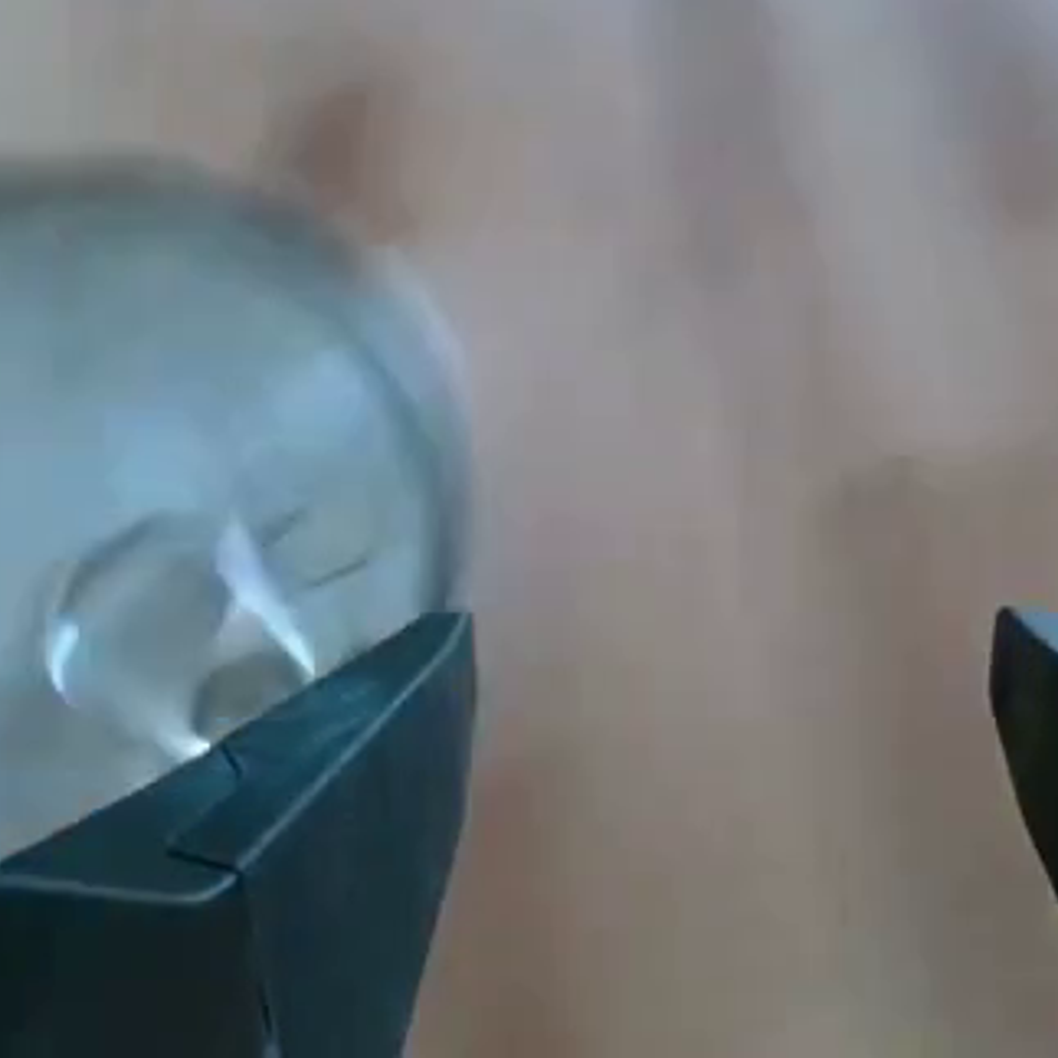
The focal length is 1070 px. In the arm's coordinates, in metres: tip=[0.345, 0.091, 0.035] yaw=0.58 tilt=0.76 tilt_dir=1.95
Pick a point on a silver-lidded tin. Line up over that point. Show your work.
Silver-lidded tin: pixel (27, 456)
Where the gripper would land: (658, 718)
Offset right in the image: about -0.089 m
Offset up in the image: about 0.032 m
Image right, in the arm's axes = (cos(yaw), sin(yaw)) = (cos(0.58), sin(0.58)) = (0.836, 0.548)
Image up, in the arm's axes = (-sin(yaw), cos(yaw)) = (-0.548, 0.836)
Move = offset right * image right + offset up * image up = -0.089 * (0.836, 0.548) + 0.032 * (-0.548, 0.836) = (-0.092, -0.022) m
New position = tip + move = (0.345, 0.091) + (-0.092, -0.022) = (0.253, 0.069) m
Length of the move = sqrt((-0.092)^2 + (-0.022)^2) = 0.095 m
Lined up before the move (within 0.02 m)? 0.095 >= 0.02, so no
